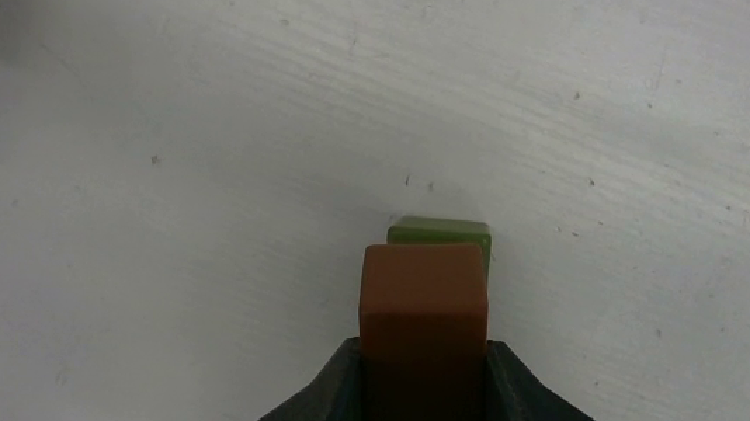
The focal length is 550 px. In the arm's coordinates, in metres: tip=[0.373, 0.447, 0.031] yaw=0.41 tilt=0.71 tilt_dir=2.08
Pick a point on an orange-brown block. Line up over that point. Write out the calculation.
Orange-brown block: pixel (424, 293)
Spot straight below the gripper: (428, 340)
Error right in the picture ≈ 0.000 m
Error up in the picture ≈ 0.016 m
Picture right, in the arm's axes = (cos(yaw), sin(yaw)) = (cos(0.41), sin(0.41)) = (0.917, 0.399)
Picture up, in the arm's axes = (-sin(yaw), cos(yaw)) = (-0.399, 0.917)
Move = error right × picture right + error up × picture up = 0.000 × (0.917, 0.399) + 0.016 × (-0.399, 0.917) = (-0.006, 0.015) m
Target = tip + move = (0.373, 0.447) + (-0.006, 0.015) = (0.367, 0.462) m
Length of the move = √((-0.006)² + 0.015²) = 0.016 m
Lined up to begin with (within 0.02 m)? 0.016 < 0.02, so yes
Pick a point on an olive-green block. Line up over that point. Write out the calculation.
Olive-green block: pixel (412, 229)
Spot straight below the gripper: (428, 340)
Error right in the picture ≈ -0.006 m
Error up in the picture ≈ 0.029 m
Picture right, in the arm's axes = (cos(yaw), sin(yaw)) = (cos(0.41), sin(0.41)) = (0.917, 0.399)
Picture up, in the arm's axes = (-sin(yaw), cos(yaw)) = (-0.399, 0.917)
Move = error right × picture right + error up × picture up = -0.006 × (0.917, 0.399) + 0.029 × (-0.399, 0.917) = (-0.017, 0.024) m
Target = tip + move = (0.373, 0.447) + (-0.017, 0.024) = (0.356, 0.471) m
Length of the move = √((-0.017)² + 0.024²) = 0.029 m
Lined up to begin with (within 0.02 m)? 0.029 ≥ 0.02, so no
